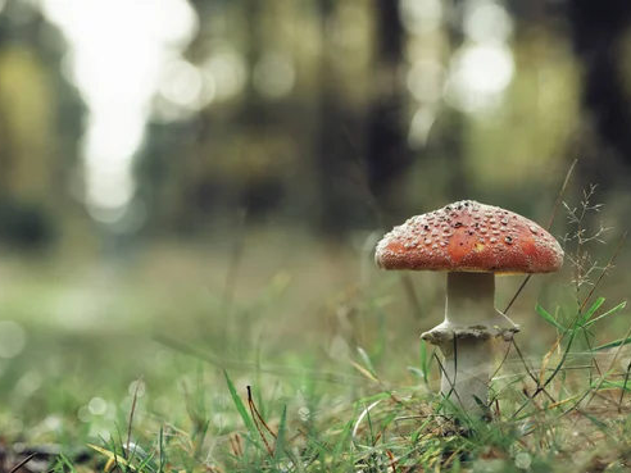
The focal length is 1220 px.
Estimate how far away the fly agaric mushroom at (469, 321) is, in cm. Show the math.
Opposite edges: (530, 219), (441, 392)
Real size ≈ 9.9 cm
Apparent size = √((530 − 441)² + (392 − 219)²) = 195 px
Distance = focal length × real size ÷ apparent size = 1220 × 9.9 ÷ 195 = 61.9 cm
